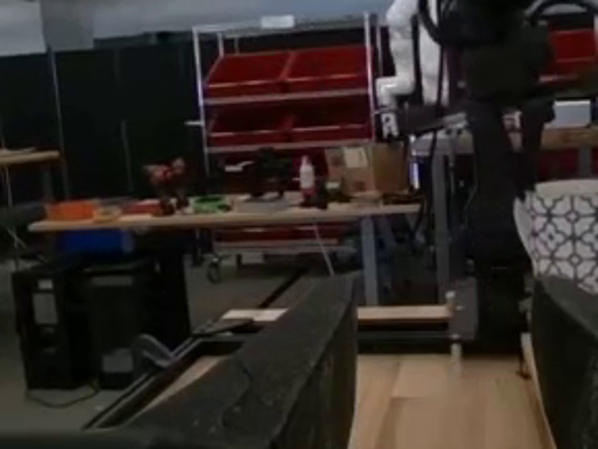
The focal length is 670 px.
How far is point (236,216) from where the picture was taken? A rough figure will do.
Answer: That's 278 centimetres.
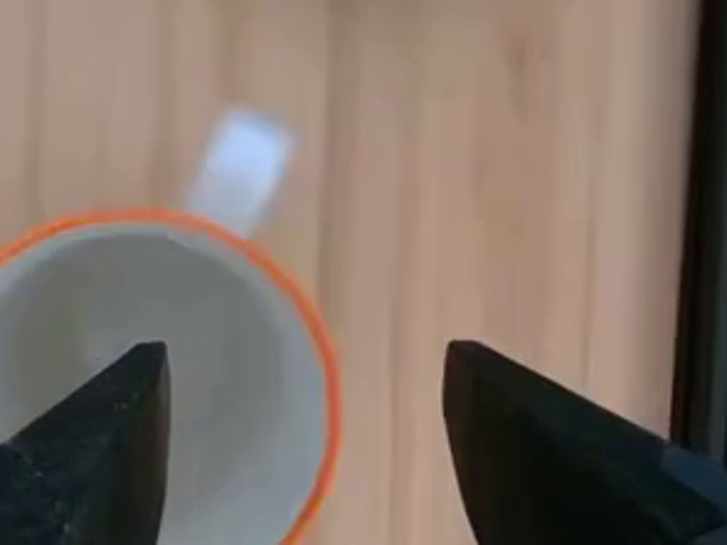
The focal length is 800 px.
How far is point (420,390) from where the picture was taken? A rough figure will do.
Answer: That's 29 centimetres.
